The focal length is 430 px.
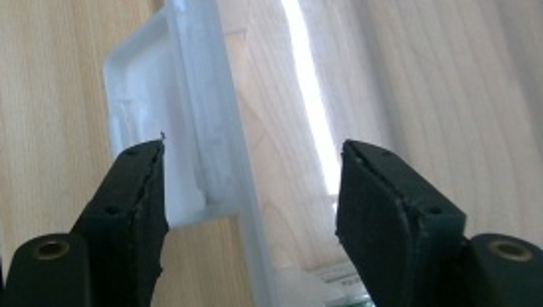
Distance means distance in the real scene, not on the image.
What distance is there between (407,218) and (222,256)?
5.45 inches

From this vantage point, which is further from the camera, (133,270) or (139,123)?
(139,123)

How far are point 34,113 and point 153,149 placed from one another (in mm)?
132

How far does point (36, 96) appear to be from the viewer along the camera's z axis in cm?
20.5

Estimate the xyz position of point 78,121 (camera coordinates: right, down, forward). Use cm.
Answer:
(-9.7, -1.6, 20.5)

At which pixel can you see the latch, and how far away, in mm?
(155,107), 148 mm

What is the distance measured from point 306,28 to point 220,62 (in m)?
0.117

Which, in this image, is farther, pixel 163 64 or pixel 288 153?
pixel 288 153

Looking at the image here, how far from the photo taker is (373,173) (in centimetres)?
8.7

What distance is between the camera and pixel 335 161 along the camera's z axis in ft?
0.693

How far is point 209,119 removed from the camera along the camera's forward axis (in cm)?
11.3

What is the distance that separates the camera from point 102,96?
0.684ft

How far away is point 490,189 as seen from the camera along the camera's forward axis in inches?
8.46

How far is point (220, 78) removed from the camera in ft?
0.379

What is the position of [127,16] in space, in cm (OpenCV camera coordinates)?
(-7.5, -7.2, 21.7)

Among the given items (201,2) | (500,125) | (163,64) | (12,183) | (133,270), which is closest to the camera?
(133,270)

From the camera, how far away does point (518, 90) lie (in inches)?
8.84
